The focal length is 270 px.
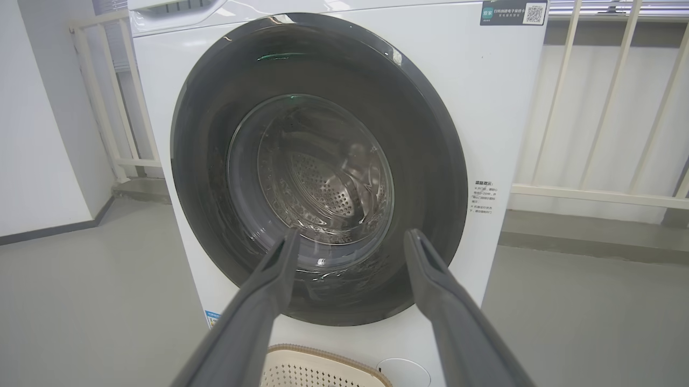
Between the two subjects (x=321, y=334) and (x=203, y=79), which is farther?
(x=321, y=334)

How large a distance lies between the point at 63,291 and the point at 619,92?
81.82 inches

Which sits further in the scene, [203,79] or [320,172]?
[320,172]

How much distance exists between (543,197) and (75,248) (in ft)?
6.83

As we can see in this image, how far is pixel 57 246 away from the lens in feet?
3.64

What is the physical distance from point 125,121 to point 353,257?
5.158ft

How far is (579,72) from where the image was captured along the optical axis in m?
0.94

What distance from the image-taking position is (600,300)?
2.620 feet

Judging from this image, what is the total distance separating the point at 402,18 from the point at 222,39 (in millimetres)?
237

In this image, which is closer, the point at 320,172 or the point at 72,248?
the point at 320,172

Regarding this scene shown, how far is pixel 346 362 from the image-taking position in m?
0.50

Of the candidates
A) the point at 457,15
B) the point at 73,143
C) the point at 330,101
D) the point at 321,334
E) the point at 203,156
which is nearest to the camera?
the point at 457,15

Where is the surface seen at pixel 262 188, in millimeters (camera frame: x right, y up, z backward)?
(-150, 10, -498)

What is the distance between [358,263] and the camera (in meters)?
0.45

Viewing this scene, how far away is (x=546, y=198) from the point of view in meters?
1.20

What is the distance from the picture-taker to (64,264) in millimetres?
987

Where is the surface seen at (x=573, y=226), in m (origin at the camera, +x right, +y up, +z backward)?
(0.994, -0.139, -1.111)

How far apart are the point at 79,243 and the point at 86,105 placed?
0.72 m

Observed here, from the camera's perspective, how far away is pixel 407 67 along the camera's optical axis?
298 mm

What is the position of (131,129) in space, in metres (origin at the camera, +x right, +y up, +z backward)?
(-1.147, 0.349, -1.414)

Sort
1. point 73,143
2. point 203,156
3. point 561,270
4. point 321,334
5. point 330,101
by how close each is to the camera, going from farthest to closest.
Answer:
point 73,143 → point 561,270 → point 321,334 → point 203,156 → point 330,101

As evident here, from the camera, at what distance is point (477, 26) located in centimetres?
29.4

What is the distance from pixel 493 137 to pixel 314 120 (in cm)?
25.1
